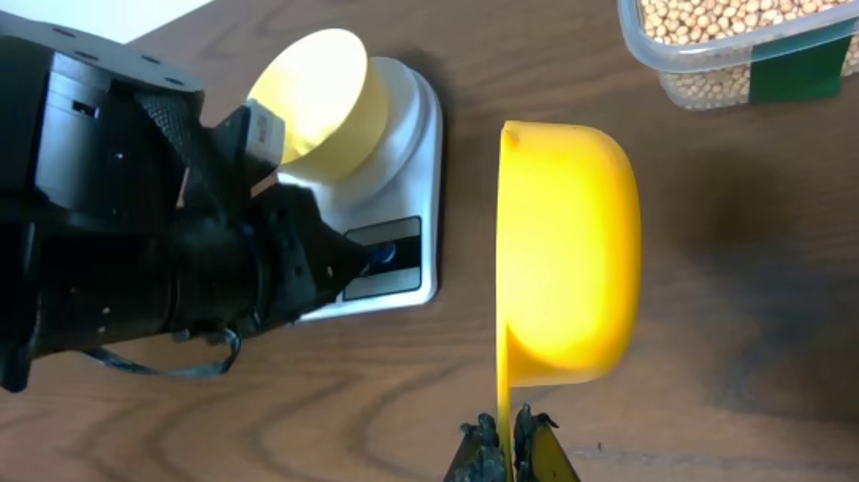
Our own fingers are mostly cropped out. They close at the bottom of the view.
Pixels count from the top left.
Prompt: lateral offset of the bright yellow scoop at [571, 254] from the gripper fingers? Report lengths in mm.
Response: Best guess: 15mm right.

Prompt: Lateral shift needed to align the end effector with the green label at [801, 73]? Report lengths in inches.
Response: 6.7in right, more or less.

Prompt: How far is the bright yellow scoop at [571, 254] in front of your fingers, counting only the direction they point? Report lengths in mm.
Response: About 19mm, forward only.

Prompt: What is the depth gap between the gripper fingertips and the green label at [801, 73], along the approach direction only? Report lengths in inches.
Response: 9.2in forward.

